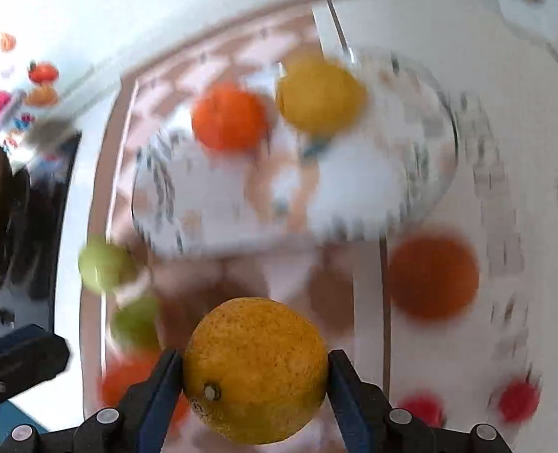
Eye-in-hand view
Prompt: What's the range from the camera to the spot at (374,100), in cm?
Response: roughly 22.1 centimetres

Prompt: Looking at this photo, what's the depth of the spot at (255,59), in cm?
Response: roughly 29.8 centimetres

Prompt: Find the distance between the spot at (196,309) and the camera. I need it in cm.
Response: roughly 24.3 centimetres

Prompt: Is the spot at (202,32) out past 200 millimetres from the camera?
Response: yes

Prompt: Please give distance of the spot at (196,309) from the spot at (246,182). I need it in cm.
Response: roughly 11.3 centimetres

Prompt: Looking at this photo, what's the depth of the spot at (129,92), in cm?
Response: roughly 38.7 centimetres

